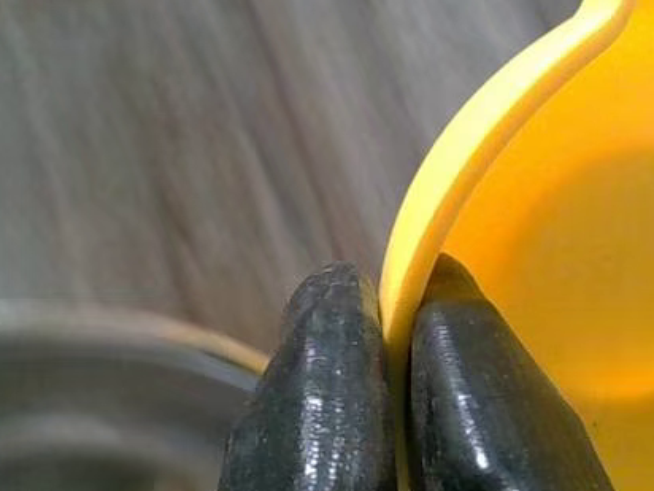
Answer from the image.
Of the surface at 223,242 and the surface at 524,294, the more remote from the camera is the surface at 223,242.
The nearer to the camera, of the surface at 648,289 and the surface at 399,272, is the surface at 399,272.
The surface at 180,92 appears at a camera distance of 16.4 cm.
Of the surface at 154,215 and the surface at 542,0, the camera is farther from the surface at 542,0.
